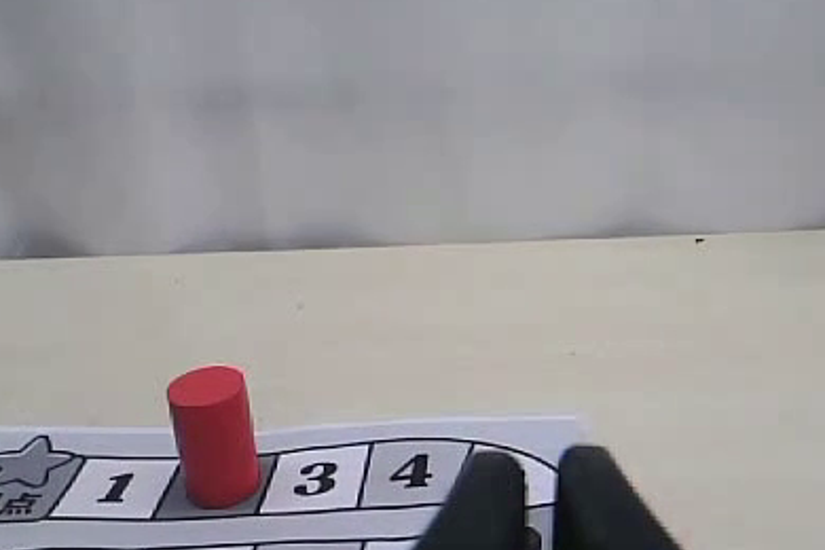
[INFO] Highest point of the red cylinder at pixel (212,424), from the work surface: 5.3 cm.
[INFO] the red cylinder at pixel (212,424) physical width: 3.2 cm.
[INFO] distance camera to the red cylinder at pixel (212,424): 45.8 cm.
